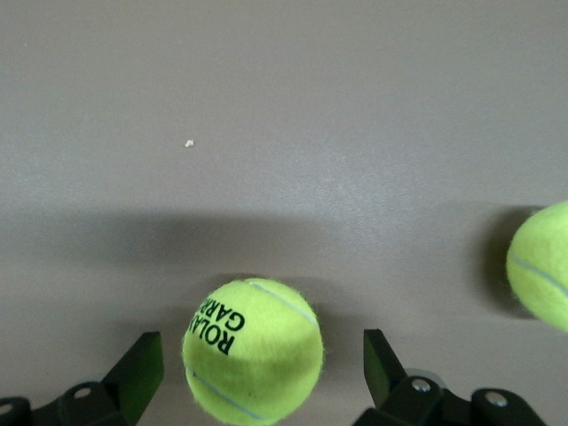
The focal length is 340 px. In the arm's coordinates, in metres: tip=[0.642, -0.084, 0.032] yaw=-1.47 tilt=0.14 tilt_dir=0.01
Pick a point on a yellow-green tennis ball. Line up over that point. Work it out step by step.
Yellow-green tennis ball: pixel (253, 351)
Going straight down, the gripper lands at: (263, 339)
Error right in the image ~ -0.003 m
Error up in the image ~ 0.003 m
Image right, in the arm's axes = (cos(yaw), sin(yaw)) = (cos(-1.47), sin(-1.47)) = (0.101, -0.995)
Image up, in the arm's axes = (-sin(yaw), cos(yaw)) = (0.995, 0.101)
Move = error right * image right + error up * image up = -0.003 * (0.101, -0.995) + 0.003 * (0.995, 0.101) = (0.003, 0.003) m
New position = tip + move = (0.642, -0.084) + (0.003, 0.003) = (0.645, -0.081) m
Distance to move = sqrt(0.003**2 + 0.003**2) = 0.004 m
Lined up already (within 0.02 m)? 0.004 < 0.02, so yes
